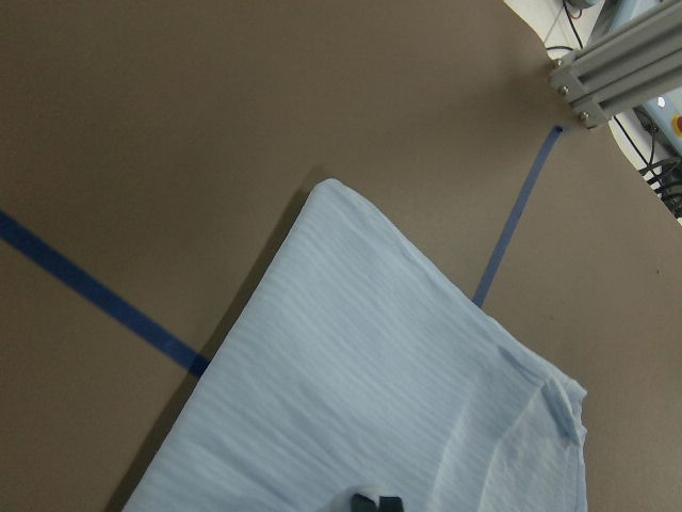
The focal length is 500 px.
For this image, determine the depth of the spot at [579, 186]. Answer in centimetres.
46.0 cm or so.
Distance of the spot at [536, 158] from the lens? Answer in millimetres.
About 435 mm from the camera.
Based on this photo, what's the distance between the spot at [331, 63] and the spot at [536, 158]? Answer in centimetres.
Close to 20.6 cm.
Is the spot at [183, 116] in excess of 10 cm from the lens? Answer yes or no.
Yes.
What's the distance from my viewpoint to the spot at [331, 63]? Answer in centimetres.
I'd say 34.2 cm.
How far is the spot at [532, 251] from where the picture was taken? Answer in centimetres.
Its depth is about 41.1 cm.
